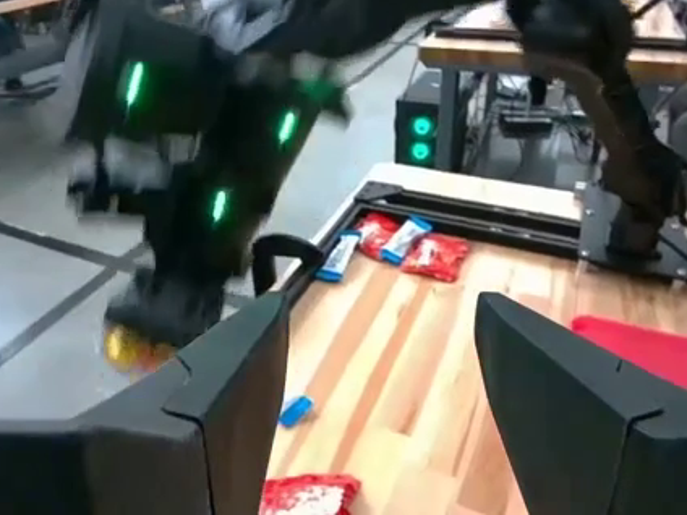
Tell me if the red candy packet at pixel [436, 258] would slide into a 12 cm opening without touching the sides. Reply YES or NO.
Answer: YES
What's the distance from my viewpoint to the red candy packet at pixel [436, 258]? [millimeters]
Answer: 688 mm
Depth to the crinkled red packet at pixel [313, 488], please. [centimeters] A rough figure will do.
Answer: 43 cm
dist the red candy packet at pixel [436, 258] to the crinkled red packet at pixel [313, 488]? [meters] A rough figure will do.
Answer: 0.35 m
